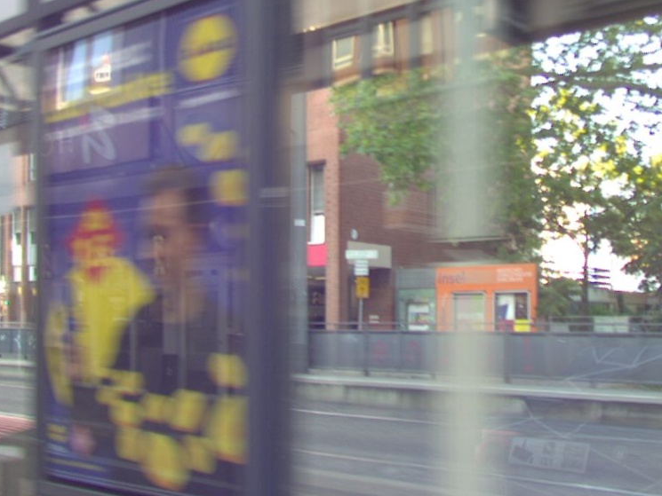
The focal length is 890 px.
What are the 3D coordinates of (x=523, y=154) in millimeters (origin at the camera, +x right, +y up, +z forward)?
(495, 232, 2309)

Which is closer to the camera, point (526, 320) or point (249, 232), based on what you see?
point (526, 320)

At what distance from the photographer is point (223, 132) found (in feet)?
9.71

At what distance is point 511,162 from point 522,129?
9cm

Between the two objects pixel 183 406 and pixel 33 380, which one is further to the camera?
pixel 33 380

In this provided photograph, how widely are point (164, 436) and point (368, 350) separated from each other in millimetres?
7749

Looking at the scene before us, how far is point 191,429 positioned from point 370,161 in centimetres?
835

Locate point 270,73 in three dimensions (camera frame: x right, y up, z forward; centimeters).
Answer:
(-19, 53, 280)

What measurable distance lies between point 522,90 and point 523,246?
386 millimetres

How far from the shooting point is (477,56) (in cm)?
239

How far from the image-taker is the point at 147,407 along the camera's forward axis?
44.1ft

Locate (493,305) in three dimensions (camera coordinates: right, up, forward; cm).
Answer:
(42, -15, 232)

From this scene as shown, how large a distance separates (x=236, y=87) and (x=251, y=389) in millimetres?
12160

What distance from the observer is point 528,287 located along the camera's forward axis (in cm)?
228

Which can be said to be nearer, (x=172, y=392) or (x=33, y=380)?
(x=172, y=392)

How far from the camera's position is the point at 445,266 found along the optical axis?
2.38 meters

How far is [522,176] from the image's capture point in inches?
90.6

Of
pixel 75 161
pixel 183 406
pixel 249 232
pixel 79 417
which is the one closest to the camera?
pixel 249 232

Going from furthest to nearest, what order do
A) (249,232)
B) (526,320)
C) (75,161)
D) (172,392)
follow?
(172,392) → (75,161) → (249,232) → (526,320)

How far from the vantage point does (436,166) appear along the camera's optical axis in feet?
7.65

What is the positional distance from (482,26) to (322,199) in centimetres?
75

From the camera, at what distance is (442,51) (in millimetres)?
2370

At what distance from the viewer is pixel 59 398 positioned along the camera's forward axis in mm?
14804
